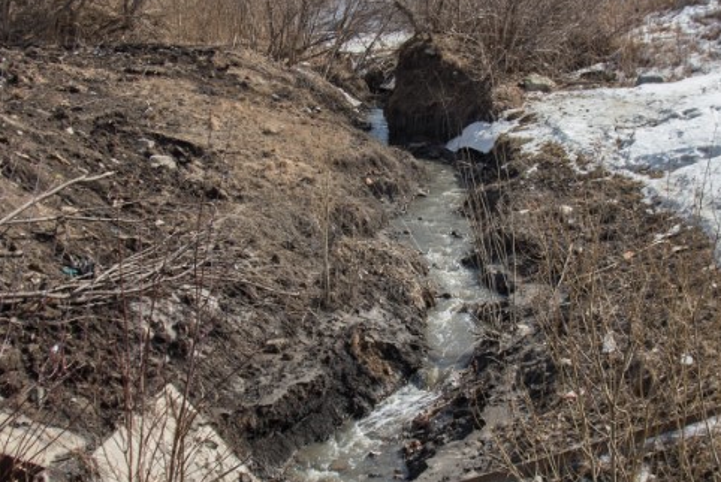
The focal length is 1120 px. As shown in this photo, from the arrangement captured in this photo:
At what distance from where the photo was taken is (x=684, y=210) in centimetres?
881

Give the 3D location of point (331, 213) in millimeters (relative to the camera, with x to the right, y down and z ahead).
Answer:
(-235, -223, 9092)

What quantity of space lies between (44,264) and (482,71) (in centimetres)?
774

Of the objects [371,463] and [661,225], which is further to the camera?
[661,225]

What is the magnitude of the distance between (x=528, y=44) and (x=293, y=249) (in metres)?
7.62

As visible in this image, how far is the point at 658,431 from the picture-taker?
448 centimetres

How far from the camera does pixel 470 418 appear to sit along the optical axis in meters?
6.70

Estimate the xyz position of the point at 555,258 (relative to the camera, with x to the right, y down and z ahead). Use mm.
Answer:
(943, 83, 5415)

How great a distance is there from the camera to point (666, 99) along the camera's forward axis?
1231 cm

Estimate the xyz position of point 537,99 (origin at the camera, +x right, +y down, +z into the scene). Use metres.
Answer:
(2.13, -1.69, 13.48)

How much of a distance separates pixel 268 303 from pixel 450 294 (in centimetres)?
198

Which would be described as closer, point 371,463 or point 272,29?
point 371,463

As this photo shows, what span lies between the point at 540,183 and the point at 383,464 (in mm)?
4452

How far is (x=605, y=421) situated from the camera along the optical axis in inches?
164

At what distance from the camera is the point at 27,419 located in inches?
217

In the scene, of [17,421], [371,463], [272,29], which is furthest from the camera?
[272,29]

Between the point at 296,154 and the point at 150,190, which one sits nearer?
the point at 150,190

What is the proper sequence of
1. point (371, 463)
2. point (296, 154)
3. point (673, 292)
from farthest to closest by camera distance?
point (296, 154)
point (371, 463)
point (673, 292)

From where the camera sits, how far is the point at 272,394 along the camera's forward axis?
6658mm

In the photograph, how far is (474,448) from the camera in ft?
20.8

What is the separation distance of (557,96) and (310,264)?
6265mm

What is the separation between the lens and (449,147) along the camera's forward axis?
12993 millimetres

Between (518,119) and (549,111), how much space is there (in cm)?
37
